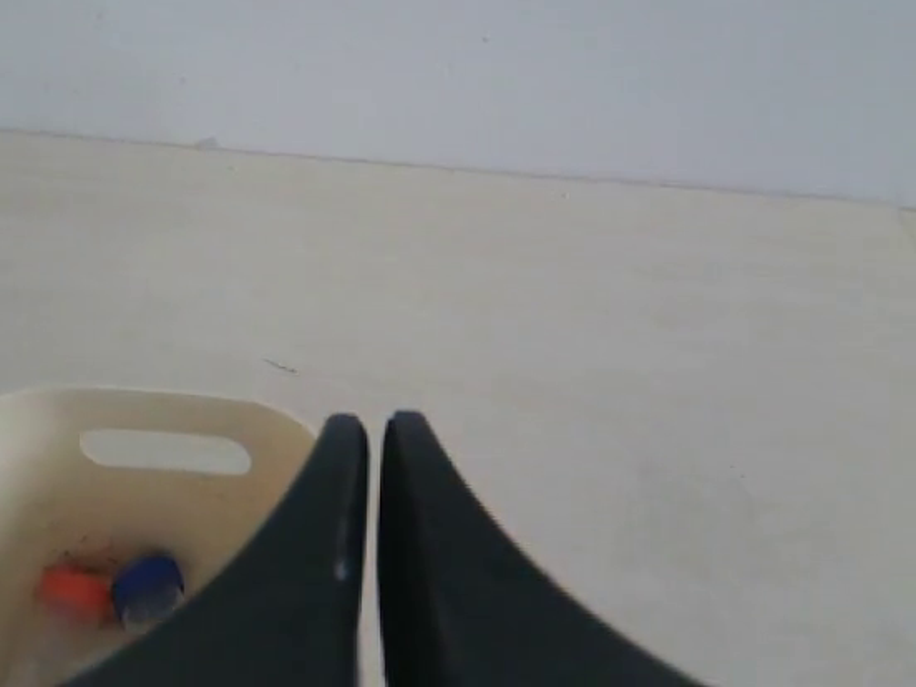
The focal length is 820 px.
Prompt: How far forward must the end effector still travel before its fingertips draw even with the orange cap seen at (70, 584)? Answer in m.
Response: 0.224 meters

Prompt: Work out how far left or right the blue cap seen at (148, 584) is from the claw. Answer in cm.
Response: 11.3 centimeters to the left

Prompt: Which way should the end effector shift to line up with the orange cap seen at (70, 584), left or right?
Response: Left

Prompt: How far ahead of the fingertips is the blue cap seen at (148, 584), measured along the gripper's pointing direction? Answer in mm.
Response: 226 millimeters

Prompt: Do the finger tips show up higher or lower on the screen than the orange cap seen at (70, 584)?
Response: Higher

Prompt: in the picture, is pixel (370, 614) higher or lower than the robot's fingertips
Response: Lower

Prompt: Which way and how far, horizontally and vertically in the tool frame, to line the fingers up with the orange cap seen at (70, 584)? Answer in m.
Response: 0.150 meters to the left, then 0.221 meters down

